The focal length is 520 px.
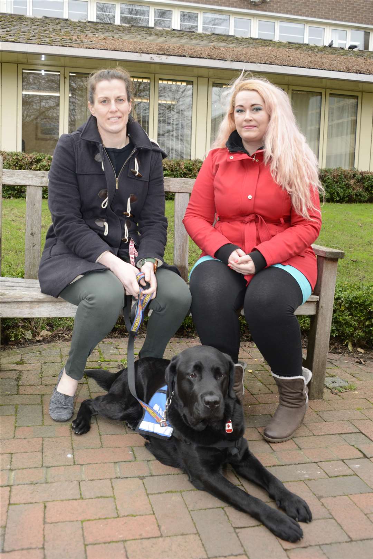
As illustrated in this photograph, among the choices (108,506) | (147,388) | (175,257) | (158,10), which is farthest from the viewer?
(158,10)

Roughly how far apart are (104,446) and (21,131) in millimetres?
12204

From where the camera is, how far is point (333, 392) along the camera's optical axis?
3.67m

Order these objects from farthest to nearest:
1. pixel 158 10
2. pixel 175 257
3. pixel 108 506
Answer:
pixel 158 10 > pixel 175 257 > pixel 108 506

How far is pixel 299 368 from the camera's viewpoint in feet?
10.1

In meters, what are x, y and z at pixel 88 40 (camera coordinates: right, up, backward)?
(-2.50, 6.08, -13.28)

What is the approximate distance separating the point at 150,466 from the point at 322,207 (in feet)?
30.3

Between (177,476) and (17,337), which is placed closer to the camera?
(177,476)

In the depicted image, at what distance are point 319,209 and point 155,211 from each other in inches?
41.4

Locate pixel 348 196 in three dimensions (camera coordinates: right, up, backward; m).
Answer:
(4.04, 2.08, -13.05)

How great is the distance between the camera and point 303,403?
3102 mm

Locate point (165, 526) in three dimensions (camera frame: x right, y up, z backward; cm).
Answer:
(-9, -104, -221)

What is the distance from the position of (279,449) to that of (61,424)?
1.25m

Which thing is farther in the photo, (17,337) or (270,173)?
(17,337)

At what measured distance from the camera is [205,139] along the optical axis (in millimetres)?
14586

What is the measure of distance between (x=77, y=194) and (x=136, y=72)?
466 inches

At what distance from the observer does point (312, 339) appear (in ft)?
11.7

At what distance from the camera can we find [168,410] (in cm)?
270

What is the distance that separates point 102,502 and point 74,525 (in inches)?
7.5

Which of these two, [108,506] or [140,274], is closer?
[108,506]

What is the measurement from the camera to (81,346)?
9.76 ft

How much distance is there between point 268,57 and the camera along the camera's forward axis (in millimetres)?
14055

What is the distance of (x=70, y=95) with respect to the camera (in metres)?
13.6
